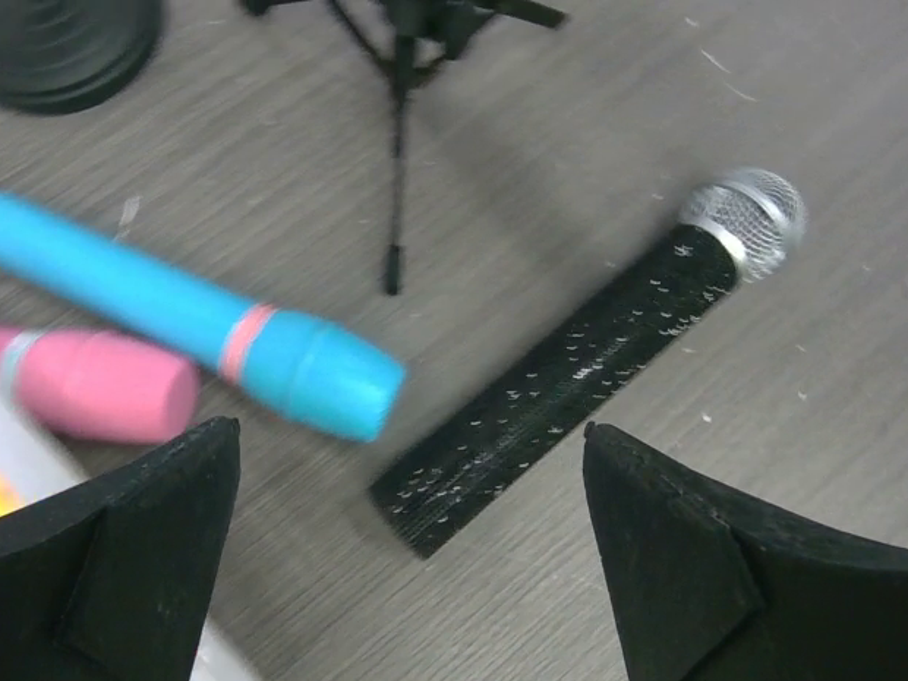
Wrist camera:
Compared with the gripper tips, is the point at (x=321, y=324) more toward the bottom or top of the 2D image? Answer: Top
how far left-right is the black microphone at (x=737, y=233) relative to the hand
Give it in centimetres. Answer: Right: 13.7 centimetres
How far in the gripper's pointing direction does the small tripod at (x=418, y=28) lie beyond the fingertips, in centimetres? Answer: Roughly 16.7 centimetres
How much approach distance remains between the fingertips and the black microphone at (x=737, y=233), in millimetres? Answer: Roughly 129 millimetres
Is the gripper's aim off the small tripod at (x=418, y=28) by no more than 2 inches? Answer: Yes
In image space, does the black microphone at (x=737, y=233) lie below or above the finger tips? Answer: Above
